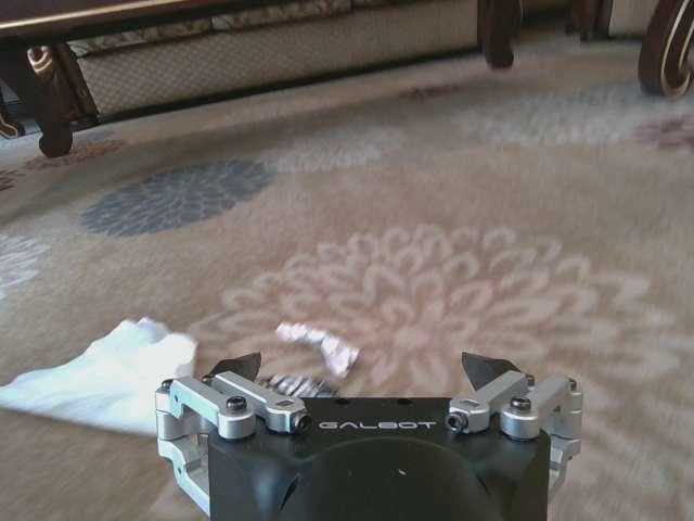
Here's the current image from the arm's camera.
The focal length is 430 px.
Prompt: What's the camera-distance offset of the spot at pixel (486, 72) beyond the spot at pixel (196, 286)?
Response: 38.1 inches farther.

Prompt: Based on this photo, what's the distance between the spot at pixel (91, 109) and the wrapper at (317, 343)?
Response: About 70.4 inches.

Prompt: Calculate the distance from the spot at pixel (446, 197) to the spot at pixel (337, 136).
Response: 18.8 inches

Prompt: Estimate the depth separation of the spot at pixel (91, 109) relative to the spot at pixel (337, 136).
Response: I'd say 26.5 inches.

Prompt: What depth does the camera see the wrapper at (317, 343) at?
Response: Estimated at 14.6 inches.

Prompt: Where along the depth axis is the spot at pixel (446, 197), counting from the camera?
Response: Estimated at 24.6 inches.

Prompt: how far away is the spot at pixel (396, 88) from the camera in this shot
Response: Its depth is about 57.7 inches.

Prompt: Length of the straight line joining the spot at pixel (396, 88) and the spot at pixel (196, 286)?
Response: Roughly 47.3 inches.

